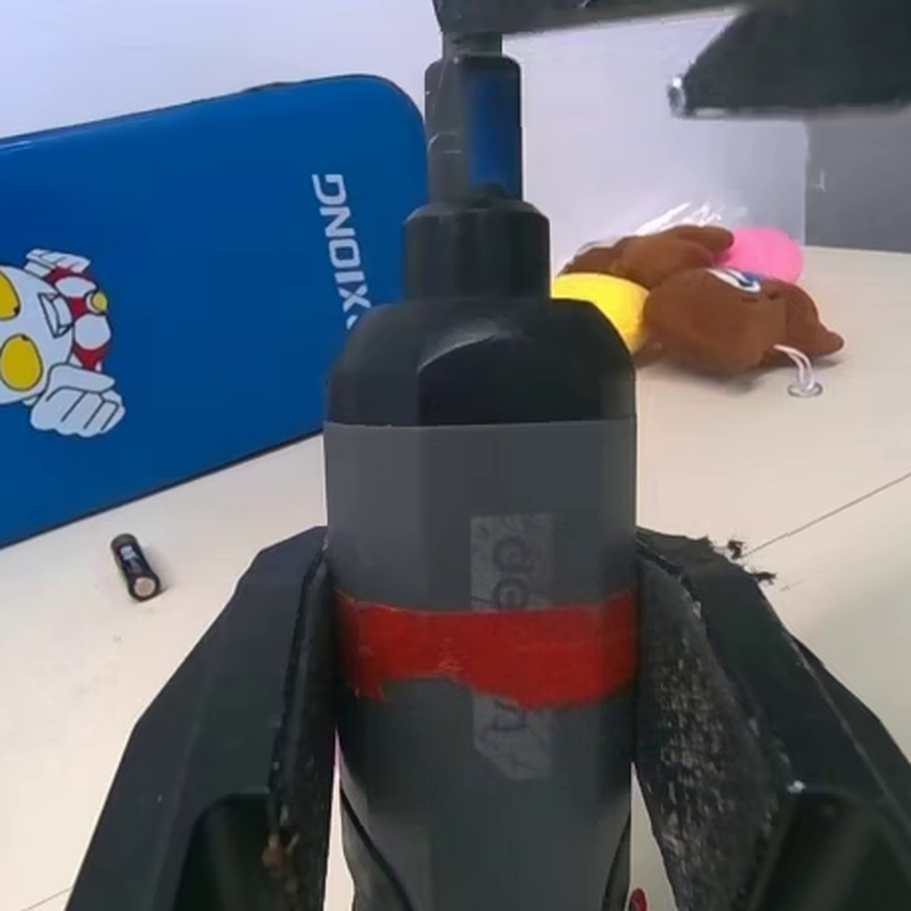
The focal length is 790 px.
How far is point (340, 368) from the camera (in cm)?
8.5
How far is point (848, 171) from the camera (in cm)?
70.1
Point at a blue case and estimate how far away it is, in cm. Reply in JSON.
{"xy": [52, 326], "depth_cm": 37.4}
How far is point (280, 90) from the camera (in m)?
0.394
